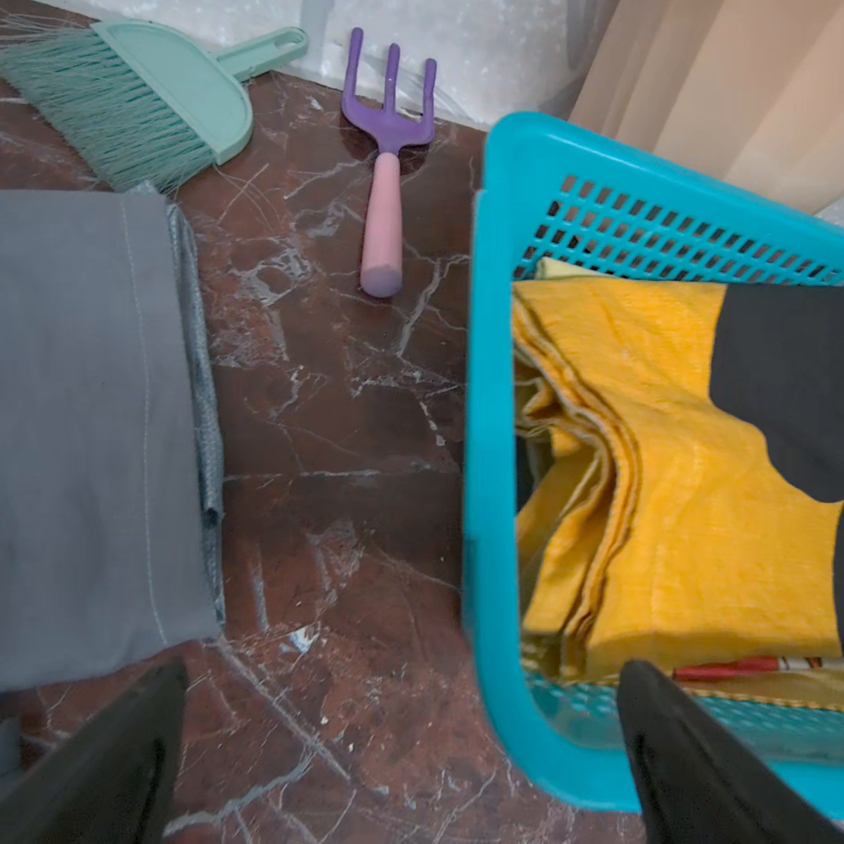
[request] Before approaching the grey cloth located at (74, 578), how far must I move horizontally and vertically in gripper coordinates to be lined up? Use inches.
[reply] In the tool frame, pointing the fingers straight at the grey cloth located at (74, 578) calls for a shift of 4.9 inches left and 1.8 inches down.
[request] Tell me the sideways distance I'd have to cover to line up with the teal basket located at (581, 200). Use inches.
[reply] 3.8 inches right or so.
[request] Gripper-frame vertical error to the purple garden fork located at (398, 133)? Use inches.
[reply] Move the gripper 4.2 inches up.
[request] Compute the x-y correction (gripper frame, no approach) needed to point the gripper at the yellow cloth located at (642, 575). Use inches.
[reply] The gripper should go 4.3 inches right and 2.5 inches down.
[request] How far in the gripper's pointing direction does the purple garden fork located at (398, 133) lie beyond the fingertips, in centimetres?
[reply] Approximately 33.3 centimetres.
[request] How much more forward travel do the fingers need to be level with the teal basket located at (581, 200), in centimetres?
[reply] Roughly 20.9 centimetres.
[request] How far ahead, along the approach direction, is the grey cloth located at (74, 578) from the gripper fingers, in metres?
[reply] About 0.075 metres along the axis.
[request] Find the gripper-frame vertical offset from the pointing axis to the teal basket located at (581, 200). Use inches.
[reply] The up/down offset of the teal basket located at (581, 200) from the tool axis, in gripper coordinates, is 2.8 inches up.
